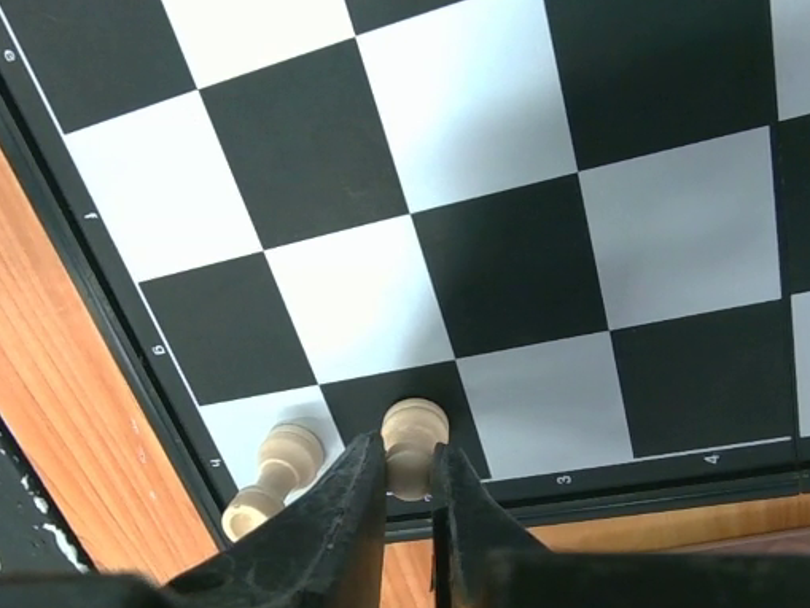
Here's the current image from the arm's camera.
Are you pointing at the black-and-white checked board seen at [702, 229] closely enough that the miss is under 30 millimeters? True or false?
false
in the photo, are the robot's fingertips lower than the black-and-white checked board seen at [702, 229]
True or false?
true
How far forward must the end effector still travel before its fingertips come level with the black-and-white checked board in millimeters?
~28 millimeters
